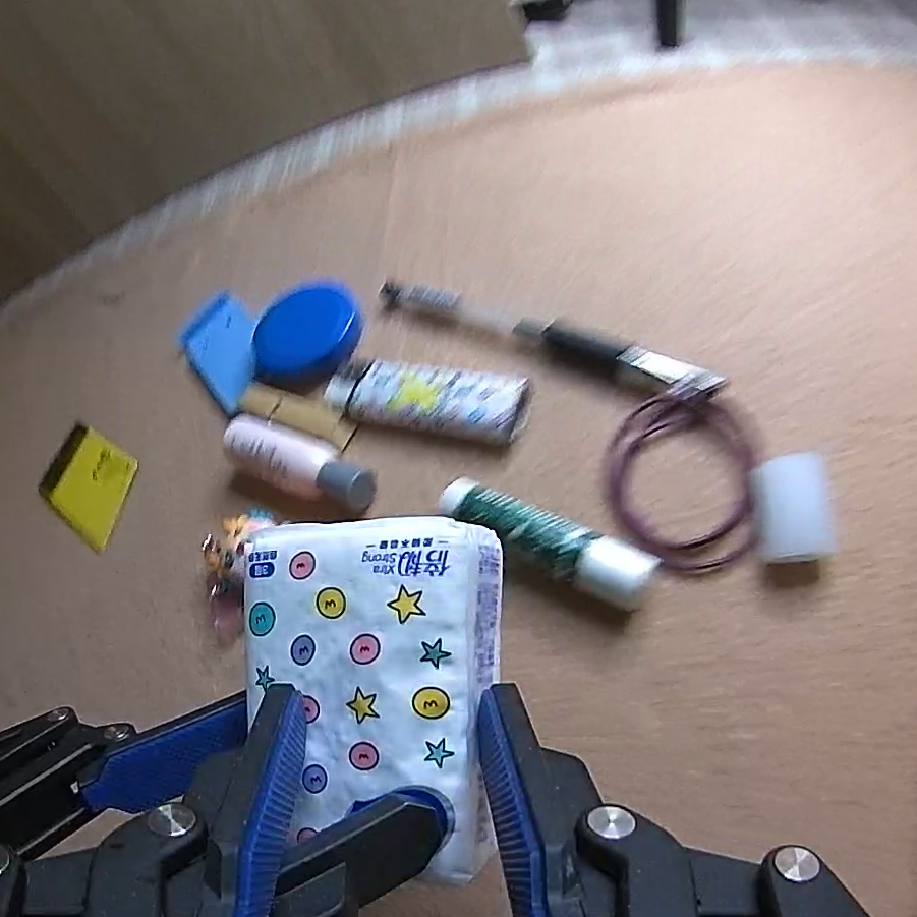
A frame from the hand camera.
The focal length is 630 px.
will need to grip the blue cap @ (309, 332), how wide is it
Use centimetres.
5.0cm

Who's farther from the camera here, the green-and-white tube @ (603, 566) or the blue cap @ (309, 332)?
the blue cap

